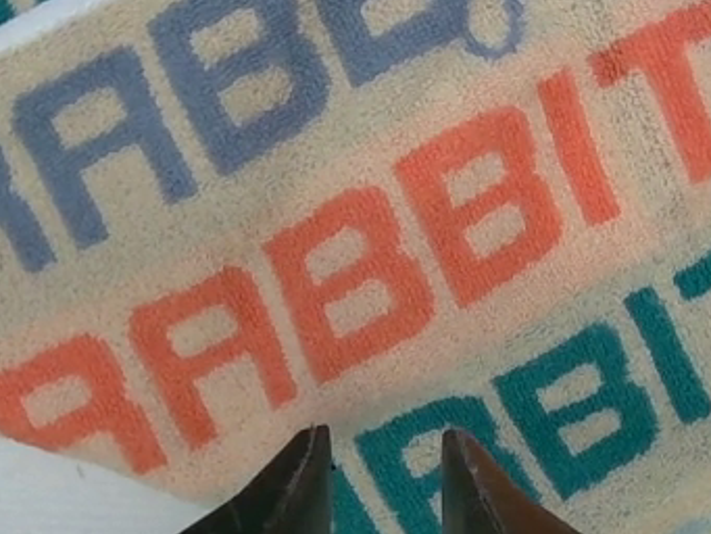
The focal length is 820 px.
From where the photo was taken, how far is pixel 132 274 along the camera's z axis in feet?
0.727

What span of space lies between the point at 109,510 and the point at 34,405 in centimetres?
3.6

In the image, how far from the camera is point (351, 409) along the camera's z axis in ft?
0.734

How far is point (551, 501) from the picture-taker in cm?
22.3

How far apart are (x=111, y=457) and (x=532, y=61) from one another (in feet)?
0.509

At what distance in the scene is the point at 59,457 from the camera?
22.9cm

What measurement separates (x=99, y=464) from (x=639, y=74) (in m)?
0.178

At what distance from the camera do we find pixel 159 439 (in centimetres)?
22.7

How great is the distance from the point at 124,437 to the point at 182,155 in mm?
79

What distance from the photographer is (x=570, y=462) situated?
222 millimetres

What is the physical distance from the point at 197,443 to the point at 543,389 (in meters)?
0.097

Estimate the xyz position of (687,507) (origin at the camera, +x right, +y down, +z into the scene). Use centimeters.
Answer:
(9.4, 6.8, 22.3)

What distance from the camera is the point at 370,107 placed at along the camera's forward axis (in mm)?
213

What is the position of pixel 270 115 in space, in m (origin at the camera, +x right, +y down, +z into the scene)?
(-0.022, -0.038, 0.215)

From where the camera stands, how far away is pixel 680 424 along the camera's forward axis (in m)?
0.220

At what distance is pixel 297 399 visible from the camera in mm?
224

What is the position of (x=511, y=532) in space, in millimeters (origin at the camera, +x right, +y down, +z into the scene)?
(18, 31, 92)
